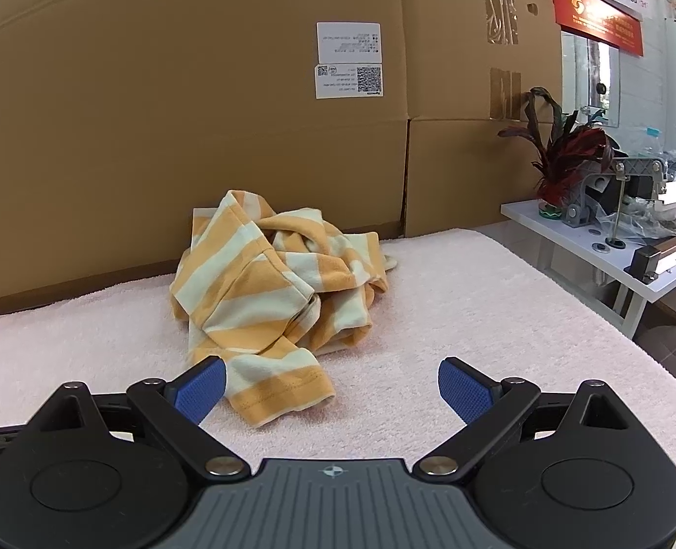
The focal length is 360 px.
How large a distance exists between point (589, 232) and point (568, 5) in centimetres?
41.4

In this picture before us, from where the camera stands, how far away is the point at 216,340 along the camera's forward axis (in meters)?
0.274

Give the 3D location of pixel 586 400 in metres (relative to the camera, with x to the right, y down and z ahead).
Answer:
(0.061, 0.031, 0.071)

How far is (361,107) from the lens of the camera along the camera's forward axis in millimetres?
395

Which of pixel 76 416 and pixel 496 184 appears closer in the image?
pixel 76 416

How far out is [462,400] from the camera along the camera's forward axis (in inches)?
4.07

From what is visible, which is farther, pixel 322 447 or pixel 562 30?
pixel 562 30

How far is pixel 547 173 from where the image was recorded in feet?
1.511

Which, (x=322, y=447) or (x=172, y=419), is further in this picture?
(x=322, y=447)

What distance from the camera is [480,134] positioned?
463mm

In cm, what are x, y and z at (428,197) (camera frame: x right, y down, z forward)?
(12.5, -10.6, 48.6)

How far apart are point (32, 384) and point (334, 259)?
322 mm

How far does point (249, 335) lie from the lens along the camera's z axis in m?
0.274

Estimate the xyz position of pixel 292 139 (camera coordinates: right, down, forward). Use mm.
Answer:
(-52, -154, 393)

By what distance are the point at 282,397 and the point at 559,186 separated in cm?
47.6

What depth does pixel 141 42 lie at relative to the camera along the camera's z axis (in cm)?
28.8

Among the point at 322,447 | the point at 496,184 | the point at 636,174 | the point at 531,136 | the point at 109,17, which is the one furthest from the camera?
the point at 496,184

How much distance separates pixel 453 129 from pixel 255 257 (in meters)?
0.327

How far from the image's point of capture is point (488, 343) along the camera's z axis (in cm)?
27.7

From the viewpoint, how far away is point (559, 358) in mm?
248

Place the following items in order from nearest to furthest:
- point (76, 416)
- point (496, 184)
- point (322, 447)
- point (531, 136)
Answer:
point (76, 416)
point (322, 447)
point (531, 136)
point (496, 184)

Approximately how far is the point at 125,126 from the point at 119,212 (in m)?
0.105

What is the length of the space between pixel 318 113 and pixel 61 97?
308mm
